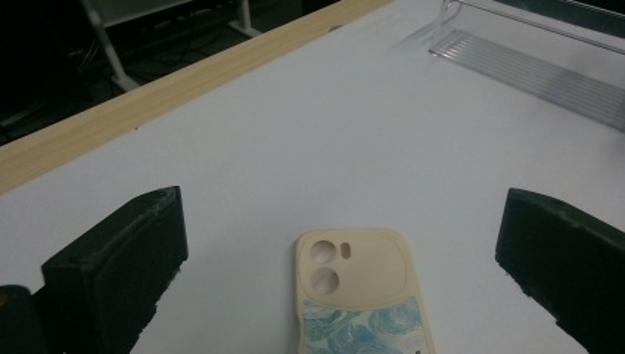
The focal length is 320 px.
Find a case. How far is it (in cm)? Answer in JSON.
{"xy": [357, 294], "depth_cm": 21.1}
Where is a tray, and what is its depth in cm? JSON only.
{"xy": [531, 70], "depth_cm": 41.1}
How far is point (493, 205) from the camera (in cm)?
27.3
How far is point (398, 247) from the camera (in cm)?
23.6
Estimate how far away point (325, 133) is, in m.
0.324
